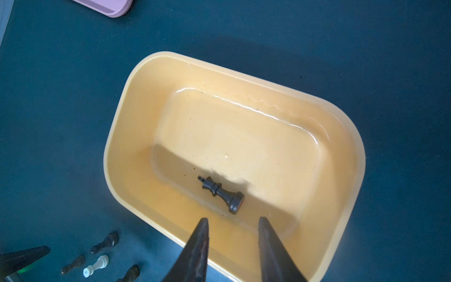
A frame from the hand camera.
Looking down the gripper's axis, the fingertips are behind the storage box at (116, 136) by 10.5 centimetres.
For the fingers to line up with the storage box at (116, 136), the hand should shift 13.3 centimetres left.
